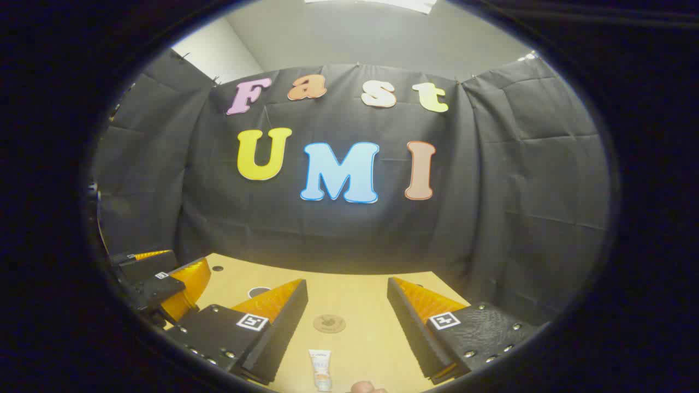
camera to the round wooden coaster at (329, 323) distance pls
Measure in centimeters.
38
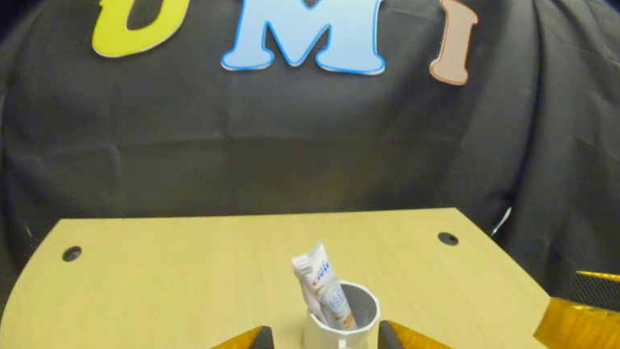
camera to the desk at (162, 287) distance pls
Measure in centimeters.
36
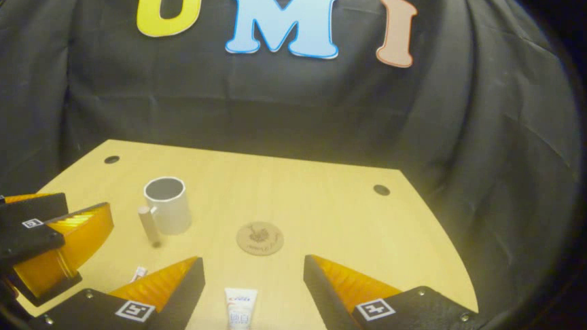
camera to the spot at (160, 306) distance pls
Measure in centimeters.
7
